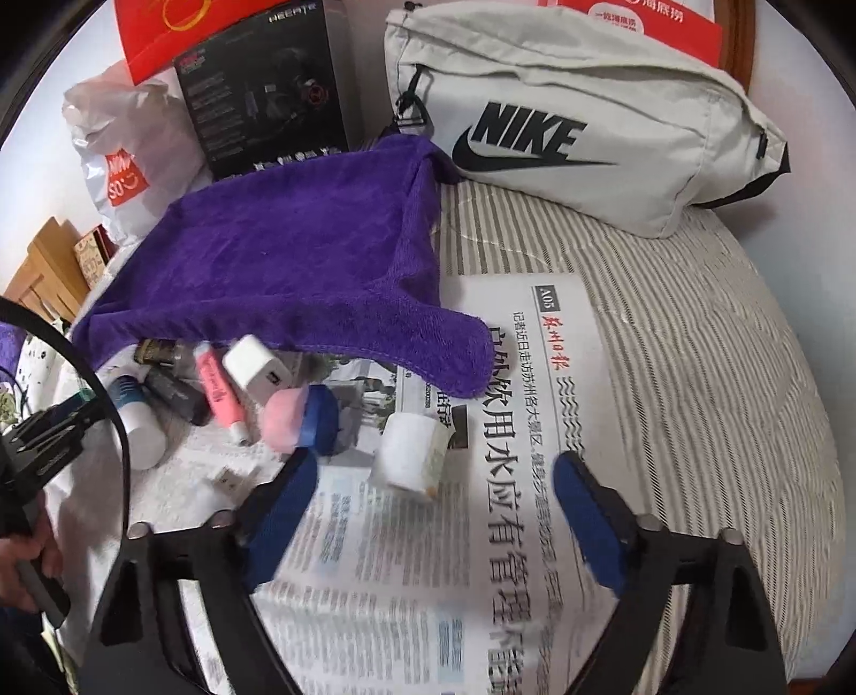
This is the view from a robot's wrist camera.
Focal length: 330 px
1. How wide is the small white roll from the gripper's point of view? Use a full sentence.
The estimated width of the small white roll is 1.1 inches.
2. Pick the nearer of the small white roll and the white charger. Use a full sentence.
Of the small white roll and the white charger, the lower depth value goes to the small white roll.
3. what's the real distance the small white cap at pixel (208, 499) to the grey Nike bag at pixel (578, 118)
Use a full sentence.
The distance of the small white cap from the grey Nike bag is about 13.2 inches.
